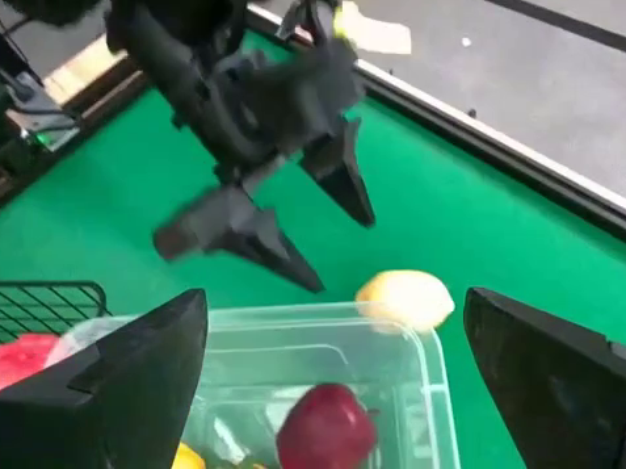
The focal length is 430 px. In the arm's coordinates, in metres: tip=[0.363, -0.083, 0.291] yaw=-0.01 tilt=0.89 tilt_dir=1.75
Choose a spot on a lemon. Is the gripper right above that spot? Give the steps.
Lemon: pixel (403, 297)
Spot straight below the gripper: (390, 423)
Gap right in the picture ≈ 0.021 m
Gap up in the picture ≈ 0.092 m
Picture right, in the arm's axes = (cos(yaw), sin(yaw)) = (cos(-0.01), sin(-0.01)) = (1.000, -0.010)
Picture up, in the arm's axes = (-sin(yaw), cos(yaw)) = (0.010, 1.000)
Move = gap right * picture right + gap up * picture up = 0.021 * (1.000, -0.010) + 0.092 * (0.010, 1.000) = (0.022, 0.092) m
Target = tip + move = (0.363, -0.083) + (0.022, 0.092) = (0.385, 0.009) m
Distance to move = sqrt(0.022^2 + 0.092^2) = 0.095 m
Lined up (within 0.02 m)? 0.095 >= 0.02, so no
